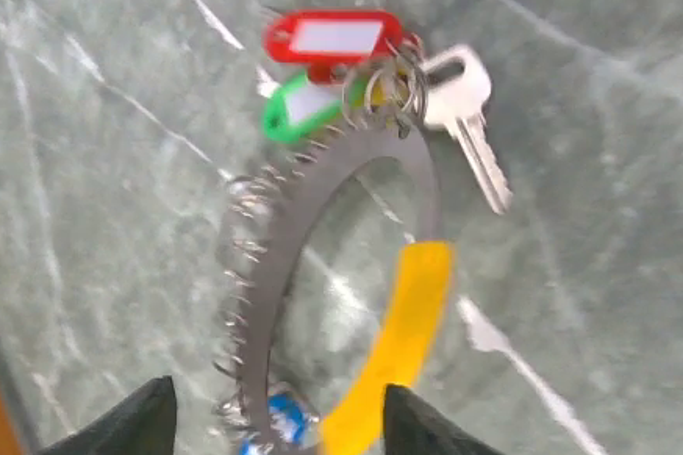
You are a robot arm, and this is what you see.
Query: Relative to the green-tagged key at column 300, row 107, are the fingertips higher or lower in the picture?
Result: Lower.
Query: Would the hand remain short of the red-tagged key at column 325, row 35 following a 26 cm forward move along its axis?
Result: No.
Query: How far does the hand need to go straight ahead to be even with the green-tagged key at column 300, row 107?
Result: Approximately 12.2 cm.
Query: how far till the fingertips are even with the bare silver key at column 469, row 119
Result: Approximately 9.5 cm.
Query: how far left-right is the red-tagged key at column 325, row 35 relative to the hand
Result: 1.1 cm right.
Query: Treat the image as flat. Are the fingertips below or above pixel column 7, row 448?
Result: Above.
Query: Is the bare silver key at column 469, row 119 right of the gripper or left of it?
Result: Right.
